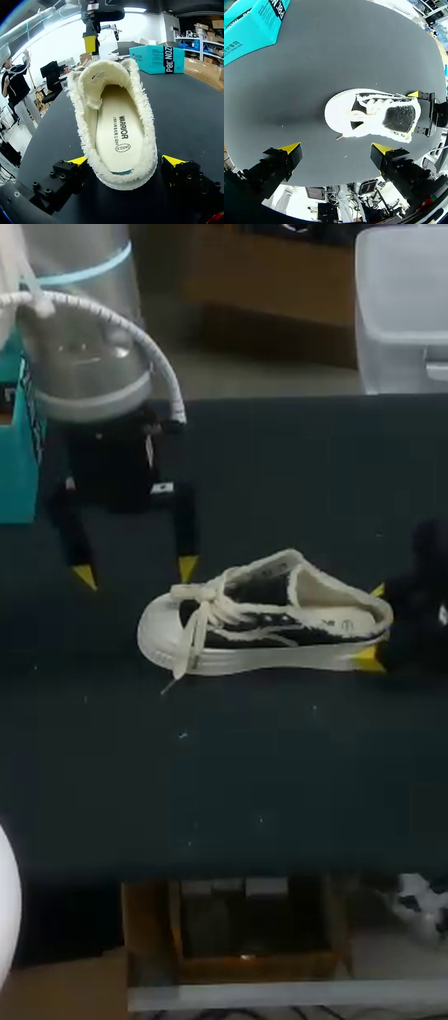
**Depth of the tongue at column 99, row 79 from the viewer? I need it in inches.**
Estimated at 5.0 inches.

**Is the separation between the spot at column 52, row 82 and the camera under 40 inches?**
no

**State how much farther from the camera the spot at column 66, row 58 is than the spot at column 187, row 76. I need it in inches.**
Close to 90.6 inches.

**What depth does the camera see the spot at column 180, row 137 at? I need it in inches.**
4.7 inches.

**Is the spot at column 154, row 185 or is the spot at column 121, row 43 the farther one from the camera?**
I think the spot at column 121, row 43.

